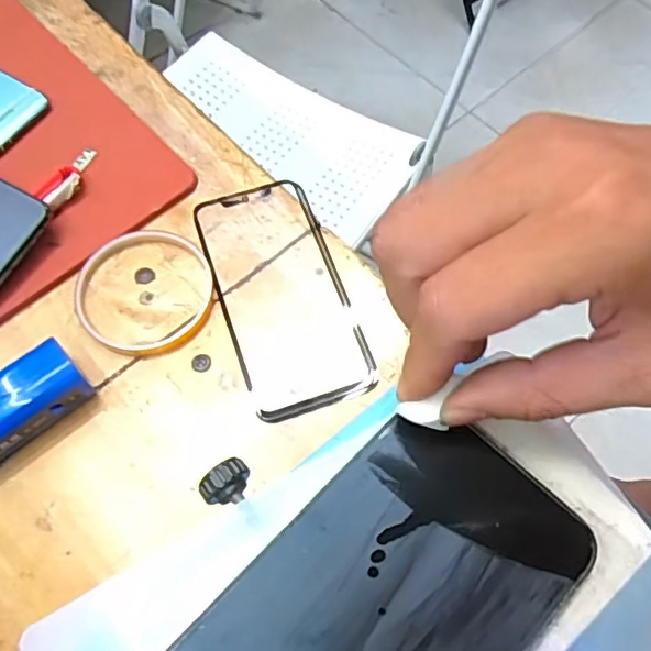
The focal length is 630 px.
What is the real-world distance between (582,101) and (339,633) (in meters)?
1.443

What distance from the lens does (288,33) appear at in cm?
140.7

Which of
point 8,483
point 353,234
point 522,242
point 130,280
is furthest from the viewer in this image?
point 353,234

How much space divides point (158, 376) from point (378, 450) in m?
0.194

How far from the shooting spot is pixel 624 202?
0.482ft

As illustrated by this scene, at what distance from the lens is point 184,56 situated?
84.5 centimetres

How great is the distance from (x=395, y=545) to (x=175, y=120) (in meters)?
0.350

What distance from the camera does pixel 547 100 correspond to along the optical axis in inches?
54.98

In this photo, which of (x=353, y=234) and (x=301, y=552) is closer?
(x=301, y=552)

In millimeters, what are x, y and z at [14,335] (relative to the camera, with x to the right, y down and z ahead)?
(-184, 6, 370)

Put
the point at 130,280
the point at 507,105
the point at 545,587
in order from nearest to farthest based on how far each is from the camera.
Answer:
the point at 545,587, the point at 130,280, the point at 507,105

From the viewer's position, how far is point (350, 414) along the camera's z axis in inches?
13.97

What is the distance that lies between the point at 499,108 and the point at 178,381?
1193 millimetres

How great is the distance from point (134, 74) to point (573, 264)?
0.404 m

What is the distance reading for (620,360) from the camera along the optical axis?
0.179 metres

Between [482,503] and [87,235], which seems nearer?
[482,503]

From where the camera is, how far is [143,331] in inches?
14.74

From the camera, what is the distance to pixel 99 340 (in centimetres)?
37.1

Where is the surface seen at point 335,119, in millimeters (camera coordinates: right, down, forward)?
(14, -272, 826)

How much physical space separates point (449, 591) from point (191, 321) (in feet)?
0.782

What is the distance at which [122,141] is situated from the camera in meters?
0.431

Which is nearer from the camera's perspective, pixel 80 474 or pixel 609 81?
pixel 80 474

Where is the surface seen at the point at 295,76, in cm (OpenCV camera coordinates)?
(-6.6, -54.6, 137.1)
